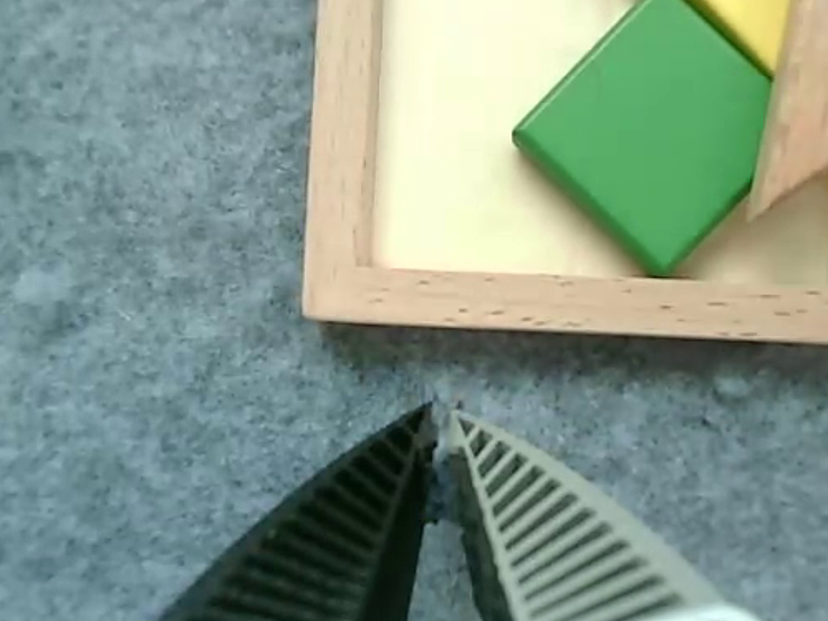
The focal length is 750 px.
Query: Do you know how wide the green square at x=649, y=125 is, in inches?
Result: 1.4 inches
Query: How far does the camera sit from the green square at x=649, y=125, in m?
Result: 0.119 meters.
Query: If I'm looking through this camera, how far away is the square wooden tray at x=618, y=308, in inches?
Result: Roughly 4.8 inches.
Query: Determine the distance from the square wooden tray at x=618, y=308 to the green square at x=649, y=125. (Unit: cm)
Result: Roughly 3.0 centimeters in a straight line.
